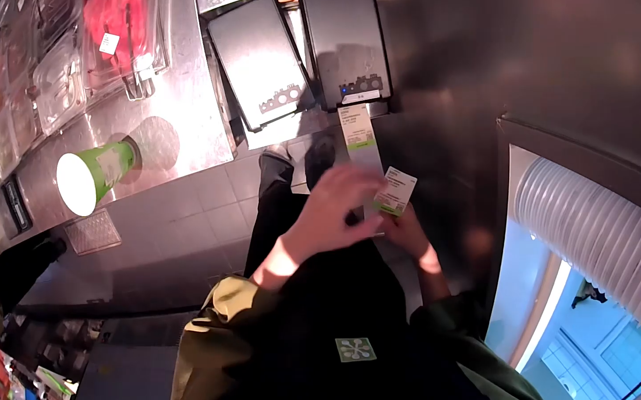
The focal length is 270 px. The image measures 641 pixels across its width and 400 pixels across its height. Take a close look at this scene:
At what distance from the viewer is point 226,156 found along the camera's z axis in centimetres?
41.4

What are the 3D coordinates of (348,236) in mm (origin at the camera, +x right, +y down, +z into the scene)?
(34, 44, 326)

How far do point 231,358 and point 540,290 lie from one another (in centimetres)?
42.3

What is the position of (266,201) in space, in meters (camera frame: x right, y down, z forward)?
(-0.161, 0.004, 0.805)

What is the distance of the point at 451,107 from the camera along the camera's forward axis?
1.455 ft

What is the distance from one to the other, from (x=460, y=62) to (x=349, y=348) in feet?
1.54

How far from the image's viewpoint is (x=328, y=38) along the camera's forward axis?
338mm

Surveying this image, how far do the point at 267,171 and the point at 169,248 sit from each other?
0.84m

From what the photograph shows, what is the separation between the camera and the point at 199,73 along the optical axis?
357 millimetres

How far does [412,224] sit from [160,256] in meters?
1.45

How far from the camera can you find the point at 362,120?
0.41 m

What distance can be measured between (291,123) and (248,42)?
25.1 cm

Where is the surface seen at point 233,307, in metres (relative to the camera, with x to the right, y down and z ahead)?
(-0.115, 0.139, 0.323)

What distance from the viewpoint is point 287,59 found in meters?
0.34

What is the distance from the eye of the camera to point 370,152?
41.3cm

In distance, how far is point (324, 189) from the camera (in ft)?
1.09

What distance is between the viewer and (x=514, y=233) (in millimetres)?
236
